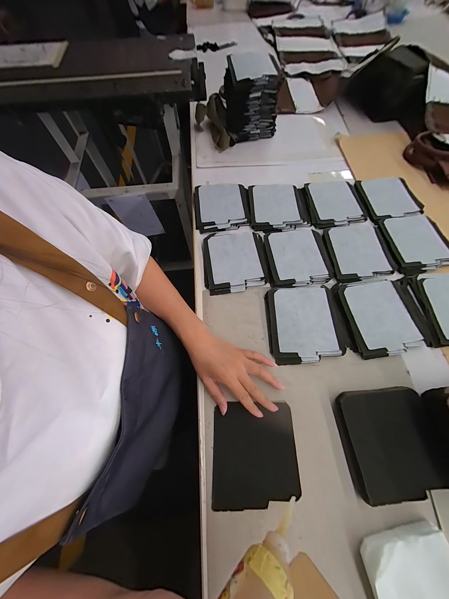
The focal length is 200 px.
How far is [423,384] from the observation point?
0.348 m

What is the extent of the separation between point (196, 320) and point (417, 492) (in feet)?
1.321

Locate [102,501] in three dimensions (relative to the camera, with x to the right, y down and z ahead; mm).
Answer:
(-133, 219, 218)

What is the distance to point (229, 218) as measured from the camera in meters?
0.486

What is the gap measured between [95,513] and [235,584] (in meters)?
0.160

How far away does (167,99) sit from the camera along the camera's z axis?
1.815 ft

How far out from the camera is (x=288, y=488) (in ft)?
0.968

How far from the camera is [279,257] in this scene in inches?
17.65

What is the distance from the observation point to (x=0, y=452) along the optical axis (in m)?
0.144

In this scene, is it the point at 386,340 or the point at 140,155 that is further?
the point at 140,155

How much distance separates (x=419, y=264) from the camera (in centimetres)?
42.9

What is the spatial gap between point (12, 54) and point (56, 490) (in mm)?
1111

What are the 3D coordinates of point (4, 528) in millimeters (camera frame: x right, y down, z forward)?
(-163, 170, 149)

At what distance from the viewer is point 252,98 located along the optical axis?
52.2 cm

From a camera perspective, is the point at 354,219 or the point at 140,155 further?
the point at 140,155

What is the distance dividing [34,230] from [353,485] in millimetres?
508

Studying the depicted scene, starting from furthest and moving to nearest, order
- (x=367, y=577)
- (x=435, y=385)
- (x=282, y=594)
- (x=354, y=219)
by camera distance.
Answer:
(x=354, y=219)
(x=435, y=385)
(x=367, y=577)
(x=282, y=594)

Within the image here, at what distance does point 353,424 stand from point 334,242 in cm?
36.1

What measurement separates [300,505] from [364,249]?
1.559 ft

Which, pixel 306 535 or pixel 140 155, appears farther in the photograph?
pixel 140 155

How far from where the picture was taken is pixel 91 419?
0.205 metres

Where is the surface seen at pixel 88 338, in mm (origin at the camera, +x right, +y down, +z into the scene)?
(-139, 39, 205)

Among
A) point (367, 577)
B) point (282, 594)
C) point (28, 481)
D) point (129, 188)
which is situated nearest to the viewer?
point (28, 481)
